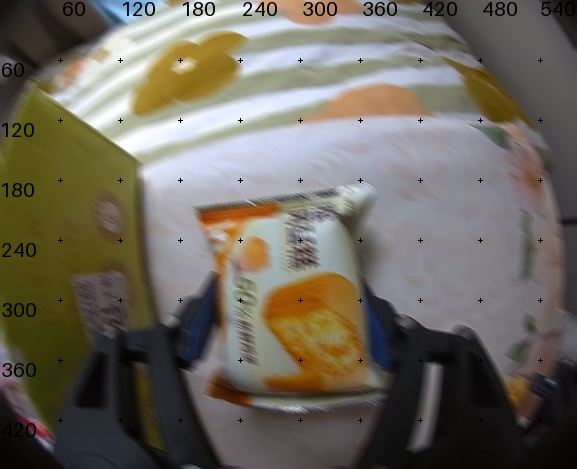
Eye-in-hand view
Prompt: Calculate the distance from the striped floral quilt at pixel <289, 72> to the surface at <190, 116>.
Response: 21.5 cm

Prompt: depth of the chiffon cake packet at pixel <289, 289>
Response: 8.9 cm

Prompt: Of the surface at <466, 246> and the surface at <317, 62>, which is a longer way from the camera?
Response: The surface at <317, 62>

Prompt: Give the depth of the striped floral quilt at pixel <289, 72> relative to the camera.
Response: 37.7 cm

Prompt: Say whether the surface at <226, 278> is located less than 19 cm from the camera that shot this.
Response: Yes

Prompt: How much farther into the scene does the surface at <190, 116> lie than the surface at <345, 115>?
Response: 5.9 cm

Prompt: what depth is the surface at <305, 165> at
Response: 15.2 cm

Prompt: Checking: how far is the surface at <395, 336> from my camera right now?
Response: 6.9 cm

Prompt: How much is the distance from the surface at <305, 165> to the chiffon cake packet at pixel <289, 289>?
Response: 9.3 cm

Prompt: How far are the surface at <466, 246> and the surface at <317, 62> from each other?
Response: 44.4 cm

